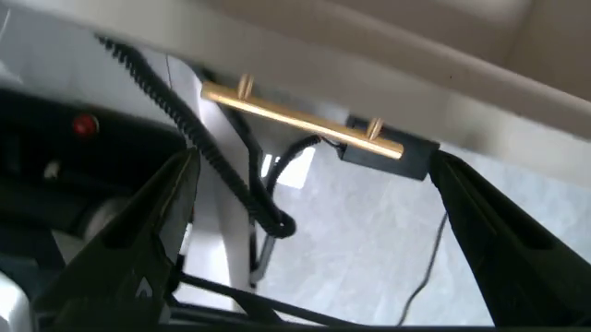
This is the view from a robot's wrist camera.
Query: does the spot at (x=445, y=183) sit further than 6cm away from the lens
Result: yes
